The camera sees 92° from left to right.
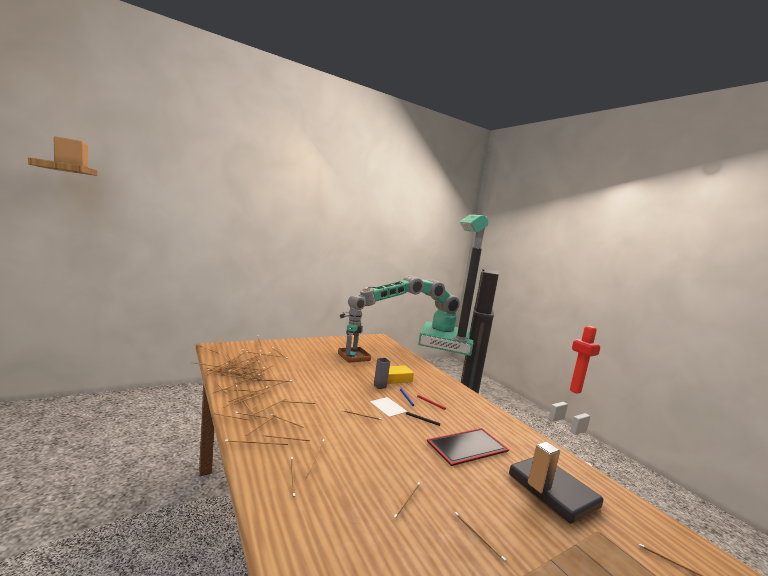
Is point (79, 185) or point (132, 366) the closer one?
point (79, 185)

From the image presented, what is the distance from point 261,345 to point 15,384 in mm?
1799

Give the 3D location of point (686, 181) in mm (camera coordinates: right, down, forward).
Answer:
(2021, -712, 2463)

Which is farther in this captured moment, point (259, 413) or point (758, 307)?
point (758, 307)

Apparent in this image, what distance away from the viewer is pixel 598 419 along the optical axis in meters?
2.918

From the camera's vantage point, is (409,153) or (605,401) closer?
(605,401)

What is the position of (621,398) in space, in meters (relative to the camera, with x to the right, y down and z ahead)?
(1.790, 0.833, 2.778)

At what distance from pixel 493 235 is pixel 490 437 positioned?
9.304 ft

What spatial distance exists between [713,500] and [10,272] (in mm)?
4579

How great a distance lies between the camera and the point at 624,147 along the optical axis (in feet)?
9.171

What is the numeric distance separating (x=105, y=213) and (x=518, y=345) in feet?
11.482

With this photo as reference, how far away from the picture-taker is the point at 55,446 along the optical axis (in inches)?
80.41

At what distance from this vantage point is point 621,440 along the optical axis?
2.772 meters

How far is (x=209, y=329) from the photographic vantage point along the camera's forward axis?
2.920m

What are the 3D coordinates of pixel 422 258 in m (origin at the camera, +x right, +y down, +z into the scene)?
(0.401, -0.308, 3.844)

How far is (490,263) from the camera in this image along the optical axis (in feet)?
12.772

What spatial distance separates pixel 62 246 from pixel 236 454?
217.4 centimetres

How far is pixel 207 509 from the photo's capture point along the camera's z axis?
5.796 feet

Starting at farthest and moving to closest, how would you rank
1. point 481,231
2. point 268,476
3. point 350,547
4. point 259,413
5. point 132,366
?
point 132,366 → point 481,231 → point 259,413 → point 268,476 → point 350,547

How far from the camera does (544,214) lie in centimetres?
336.2

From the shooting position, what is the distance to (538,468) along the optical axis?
1059mm

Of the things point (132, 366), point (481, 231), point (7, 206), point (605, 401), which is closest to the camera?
point (481, 231)

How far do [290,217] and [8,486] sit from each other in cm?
224.3
